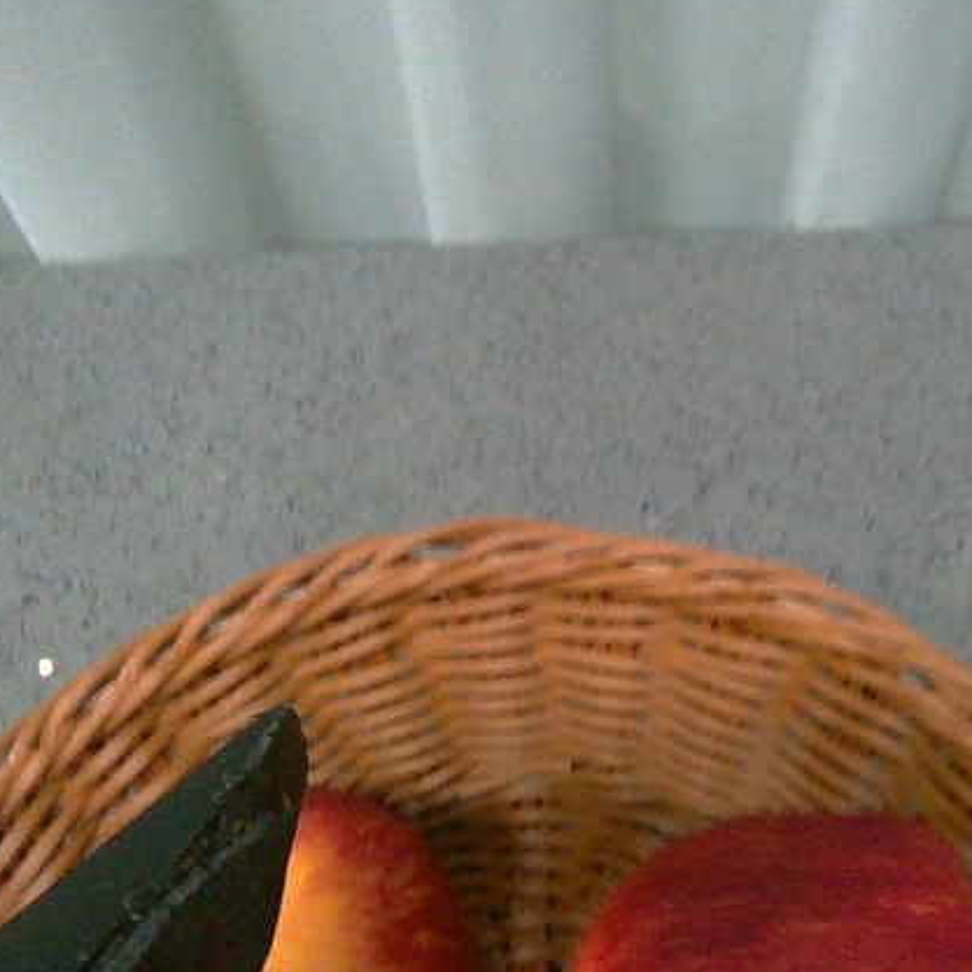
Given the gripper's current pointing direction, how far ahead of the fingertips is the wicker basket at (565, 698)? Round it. 0.07 metres or so.
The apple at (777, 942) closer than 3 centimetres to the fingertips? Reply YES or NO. NO.
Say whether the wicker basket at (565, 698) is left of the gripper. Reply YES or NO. YES.
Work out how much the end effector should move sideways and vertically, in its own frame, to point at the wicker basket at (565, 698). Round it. Move 0.02 metres left and 0.06 metres down.
